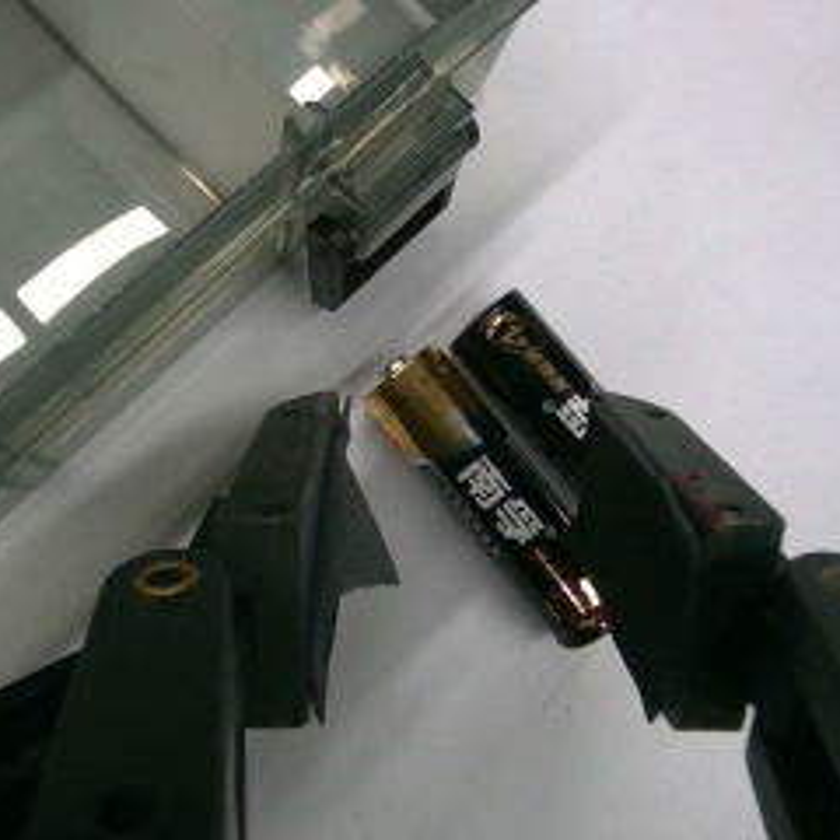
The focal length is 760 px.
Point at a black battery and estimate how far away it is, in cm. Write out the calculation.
Location: (509, 348)
Opposite edges: (512, 416), (575, 360)
Size in pixels = √((575 - 512)² + (416 - 360)²) = 84 px
True size ≈ 1.3 cm
Depth = focal length · true size / size in pixels = 760 · 1.3 / 84 = 11.8 cm
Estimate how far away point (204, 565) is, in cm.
6.8
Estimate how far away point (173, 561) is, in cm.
6.9
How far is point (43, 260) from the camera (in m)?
0.113
